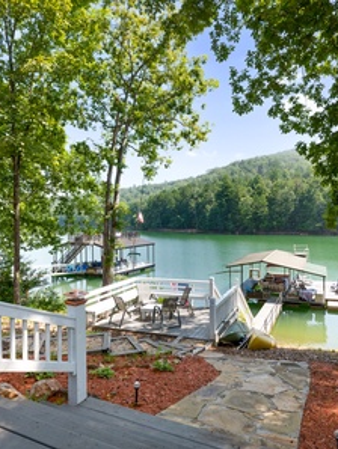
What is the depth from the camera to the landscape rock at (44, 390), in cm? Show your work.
Edge pixels: (29, 397), (59, 381)
Actual span across the view ≈ 34.0 cm
Span in the image = √((59 − 29)² + (397 − 381)²) = 34 px
Focal length ≈ 310 px
Depth = focal length × actual span ÷ span in the image = 310 × 34.0 ÷ 34 = 310.0 cm
